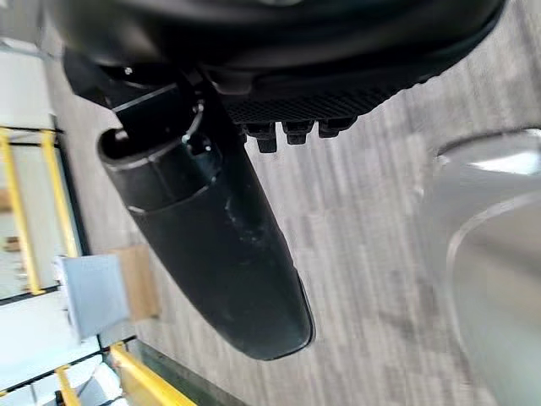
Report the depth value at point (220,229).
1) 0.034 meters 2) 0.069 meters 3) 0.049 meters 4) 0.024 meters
2
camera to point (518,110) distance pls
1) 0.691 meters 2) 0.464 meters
2
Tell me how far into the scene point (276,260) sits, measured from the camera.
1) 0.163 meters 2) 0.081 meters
2
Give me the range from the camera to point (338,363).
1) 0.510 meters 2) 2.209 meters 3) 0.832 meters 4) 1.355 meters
3
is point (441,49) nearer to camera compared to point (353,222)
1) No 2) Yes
2
